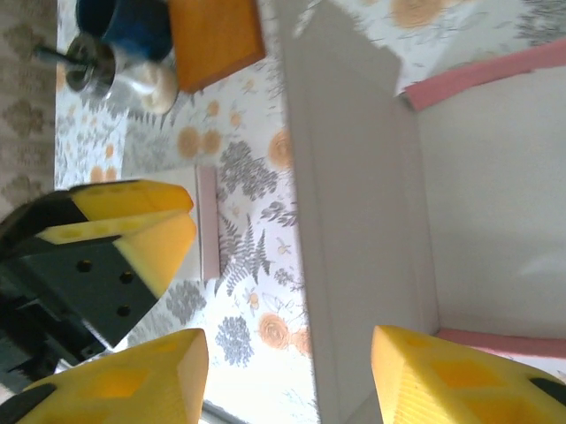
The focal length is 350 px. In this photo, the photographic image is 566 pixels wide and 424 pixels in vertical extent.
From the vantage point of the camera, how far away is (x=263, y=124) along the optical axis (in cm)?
37.2

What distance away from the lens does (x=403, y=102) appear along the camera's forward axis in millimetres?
277

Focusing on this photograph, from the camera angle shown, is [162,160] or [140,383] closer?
[140,383]

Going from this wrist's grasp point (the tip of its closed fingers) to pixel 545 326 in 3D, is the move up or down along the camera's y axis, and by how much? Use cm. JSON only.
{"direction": "down", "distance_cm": 4.6}

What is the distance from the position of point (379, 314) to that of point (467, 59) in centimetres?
20.8

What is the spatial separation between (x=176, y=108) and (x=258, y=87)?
13.3 cm

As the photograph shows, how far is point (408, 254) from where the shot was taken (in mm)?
249

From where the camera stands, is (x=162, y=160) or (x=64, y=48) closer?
(x=162, y=160)

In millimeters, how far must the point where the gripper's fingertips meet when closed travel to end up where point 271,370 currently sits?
313

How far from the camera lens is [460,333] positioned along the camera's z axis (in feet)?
0.89

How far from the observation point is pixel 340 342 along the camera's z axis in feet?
0.55

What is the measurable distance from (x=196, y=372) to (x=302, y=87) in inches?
5.12

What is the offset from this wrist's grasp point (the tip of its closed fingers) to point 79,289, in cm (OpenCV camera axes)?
(-8.9, -0.3, 5.2)

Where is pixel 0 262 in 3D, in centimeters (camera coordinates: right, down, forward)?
(-11.4, 2.0, 13.7)

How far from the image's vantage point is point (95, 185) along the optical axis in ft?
0.67

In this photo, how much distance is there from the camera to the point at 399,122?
26.3 cm

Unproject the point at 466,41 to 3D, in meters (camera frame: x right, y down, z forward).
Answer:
(0.141, -0.133, 0.266)

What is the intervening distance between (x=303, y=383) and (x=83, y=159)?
0.50m

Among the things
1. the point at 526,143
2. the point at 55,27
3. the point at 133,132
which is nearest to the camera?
the point at 526,143

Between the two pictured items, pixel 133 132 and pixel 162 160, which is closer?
pixel 162 160

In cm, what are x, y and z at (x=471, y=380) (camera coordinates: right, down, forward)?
(3.9, 3.5, 7.1)

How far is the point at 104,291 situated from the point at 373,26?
0.30 metres

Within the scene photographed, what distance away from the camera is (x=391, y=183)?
23.7 cm

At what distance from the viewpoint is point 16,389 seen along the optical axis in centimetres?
14.8

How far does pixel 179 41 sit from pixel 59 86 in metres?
0.34

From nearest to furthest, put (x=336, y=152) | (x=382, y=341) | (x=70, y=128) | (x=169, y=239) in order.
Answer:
(x=382, y=341) < (x=169, y=239) < (x=336, y=152) < (x=70, y=128)

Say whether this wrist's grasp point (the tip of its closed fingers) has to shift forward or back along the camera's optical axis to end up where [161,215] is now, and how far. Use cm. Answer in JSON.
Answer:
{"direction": "forward", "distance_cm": 7.3}
